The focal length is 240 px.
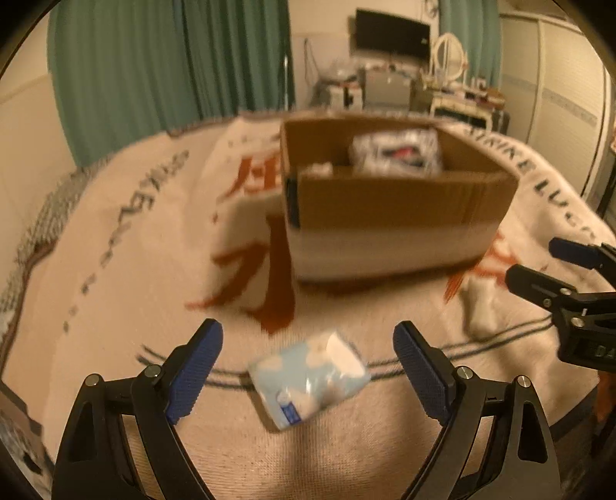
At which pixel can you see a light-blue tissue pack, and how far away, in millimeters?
(308,380), 141 millimeters

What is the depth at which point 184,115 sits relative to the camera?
1.488 meters

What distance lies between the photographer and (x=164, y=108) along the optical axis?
1.176m

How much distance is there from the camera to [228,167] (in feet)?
1.240

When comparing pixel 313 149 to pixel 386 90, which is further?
pixel 386 90

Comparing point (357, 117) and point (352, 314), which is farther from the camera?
point (357, 117)

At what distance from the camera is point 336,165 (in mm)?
302

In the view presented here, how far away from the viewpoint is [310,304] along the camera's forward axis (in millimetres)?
203

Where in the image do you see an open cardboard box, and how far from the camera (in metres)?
[385,207], 0.142 metres

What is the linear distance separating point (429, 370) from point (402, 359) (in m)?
0.022

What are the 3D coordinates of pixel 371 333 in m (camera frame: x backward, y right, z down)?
(-0.180, 0.053, 0.060)

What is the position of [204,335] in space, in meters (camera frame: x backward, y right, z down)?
(-0.094, -0.044, 0.033)

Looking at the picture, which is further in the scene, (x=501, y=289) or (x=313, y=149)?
(x=313, y=149)

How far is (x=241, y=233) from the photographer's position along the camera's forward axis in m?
0.276

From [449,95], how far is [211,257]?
2205 millimetres

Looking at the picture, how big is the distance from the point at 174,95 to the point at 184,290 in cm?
187.4

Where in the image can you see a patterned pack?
(397, 148)

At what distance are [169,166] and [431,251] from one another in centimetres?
47.8

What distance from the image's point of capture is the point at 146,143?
1.536 ft

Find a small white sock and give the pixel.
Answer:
(479, 307)

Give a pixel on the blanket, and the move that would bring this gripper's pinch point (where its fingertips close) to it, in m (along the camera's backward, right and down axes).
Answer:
(116, 291), offset (-0.043, -0.180, -0.004)

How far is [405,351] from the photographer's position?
93mm
